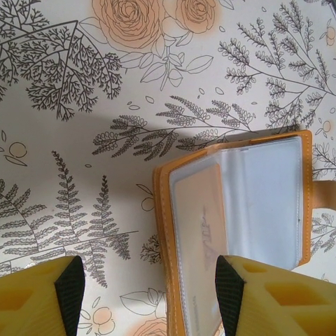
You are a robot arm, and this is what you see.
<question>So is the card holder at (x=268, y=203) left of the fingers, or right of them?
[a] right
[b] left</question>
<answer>a</answer>
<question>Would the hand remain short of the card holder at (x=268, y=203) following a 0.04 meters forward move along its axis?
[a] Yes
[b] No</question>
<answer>a</answer>
